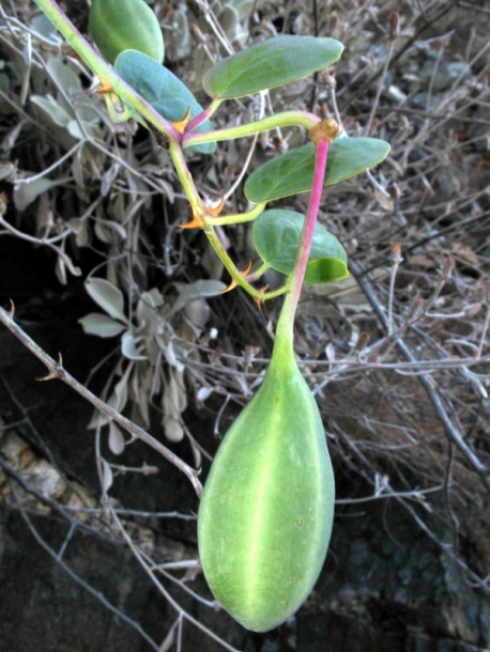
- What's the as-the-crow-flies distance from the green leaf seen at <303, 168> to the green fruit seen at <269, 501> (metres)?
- 0.070 metres.
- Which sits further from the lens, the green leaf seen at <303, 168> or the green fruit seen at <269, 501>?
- The green leaf.
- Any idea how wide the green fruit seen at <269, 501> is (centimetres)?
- 2.1 centimetres.
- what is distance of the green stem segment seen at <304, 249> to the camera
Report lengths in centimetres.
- 16.3 centimetres.
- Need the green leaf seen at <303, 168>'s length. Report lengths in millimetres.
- 29 millimetres.
